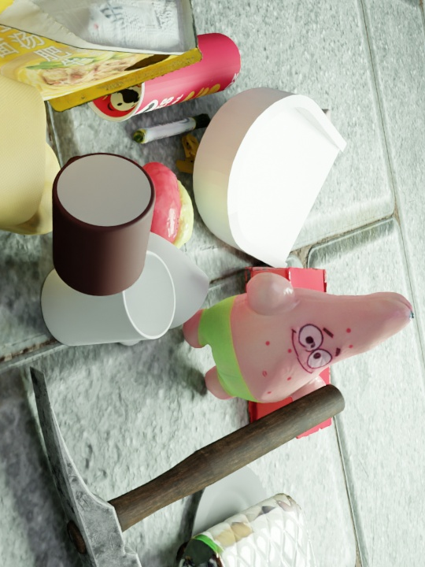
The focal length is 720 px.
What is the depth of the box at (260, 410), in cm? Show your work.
Edges: (297, 268), (300, 437)
Physical span parallel to the image plane ≈ 24.2 cm
Span in the image = √((300 - 297)² + (437 - 268)²) = 169 px
Distance from the camera = focal length · physical span / span in the image = 720 · 24.2 / 169 = 103.1 cm
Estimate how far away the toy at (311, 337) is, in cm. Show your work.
Edges: (221, 399), (390, 292)
Physical span parallel to the image plane ≈ 20.6 cm
Span in the image = √((390 - 221)² + (399 - 292)²) = 200 px
Distance from the camera = focal length · physical span / span in the image = 720 · 20.6 / 200 = 74.2 cm
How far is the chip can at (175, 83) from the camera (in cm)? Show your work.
Edges: (110, 121), (235, 43)
Physical span parallel to the image plane ≈ 15.6 cm
Span in the image = √((235 - 110)² + (121 - 43)²) = 147 px
Distance from the camera = focal length · physical span / span in the image = 720 · 15.6 / 147 = 76.4 cm
